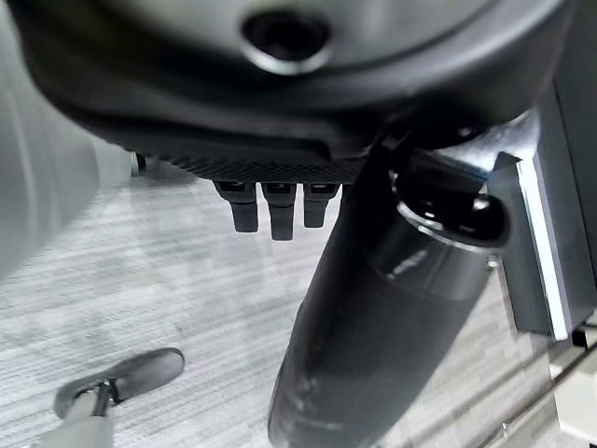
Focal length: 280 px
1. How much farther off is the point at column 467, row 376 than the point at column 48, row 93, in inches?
31.7 inches
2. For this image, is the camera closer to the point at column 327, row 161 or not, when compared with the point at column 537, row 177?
yes
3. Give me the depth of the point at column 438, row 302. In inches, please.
2.4 inches
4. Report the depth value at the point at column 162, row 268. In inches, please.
22.0 inches
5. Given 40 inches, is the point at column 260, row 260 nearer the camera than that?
yes
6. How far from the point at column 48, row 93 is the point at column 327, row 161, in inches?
2.3 inches
